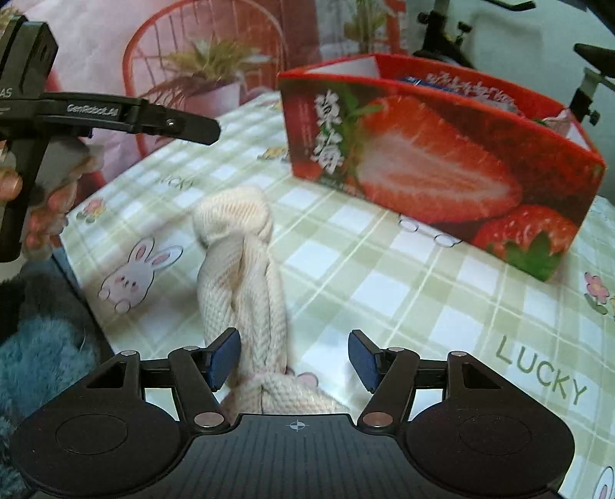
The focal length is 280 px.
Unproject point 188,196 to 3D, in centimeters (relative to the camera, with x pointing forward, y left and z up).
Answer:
(34.4, 13.5, 9.3)

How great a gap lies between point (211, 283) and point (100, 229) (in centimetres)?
29.0

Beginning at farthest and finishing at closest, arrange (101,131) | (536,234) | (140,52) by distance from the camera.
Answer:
(101,131), (140,52), (536,234)

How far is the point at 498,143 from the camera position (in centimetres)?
15.3

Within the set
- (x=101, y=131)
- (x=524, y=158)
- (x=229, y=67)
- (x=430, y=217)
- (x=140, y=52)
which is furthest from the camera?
(x=229, y=67)

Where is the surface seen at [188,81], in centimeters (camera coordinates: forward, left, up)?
(52.0, 24.1, 42.9)

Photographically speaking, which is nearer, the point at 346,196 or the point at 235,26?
the point at 346,196

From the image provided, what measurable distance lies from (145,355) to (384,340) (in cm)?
18.1

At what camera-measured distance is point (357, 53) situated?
2.247 ft

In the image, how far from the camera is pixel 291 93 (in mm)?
251

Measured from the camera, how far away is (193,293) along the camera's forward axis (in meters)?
0.235

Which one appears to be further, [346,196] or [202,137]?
[346,196]

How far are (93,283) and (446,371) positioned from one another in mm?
328

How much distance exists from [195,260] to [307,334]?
0.134 metres

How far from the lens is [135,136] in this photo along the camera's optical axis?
0.537 metres

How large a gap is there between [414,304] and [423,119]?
0.473 ft

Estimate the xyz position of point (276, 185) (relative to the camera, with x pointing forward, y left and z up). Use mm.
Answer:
(329, 21, 98)

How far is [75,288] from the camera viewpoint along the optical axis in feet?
0.852

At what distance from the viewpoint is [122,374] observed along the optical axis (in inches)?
2.90

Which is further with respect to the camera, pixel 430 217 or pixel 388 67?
pixel 388 67

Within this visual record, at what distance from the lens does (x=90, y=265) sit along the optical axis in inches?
11.22

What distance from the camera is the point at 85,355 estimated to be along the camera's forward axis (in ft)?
0.623

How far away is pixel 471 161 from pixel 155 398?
0.293 meters
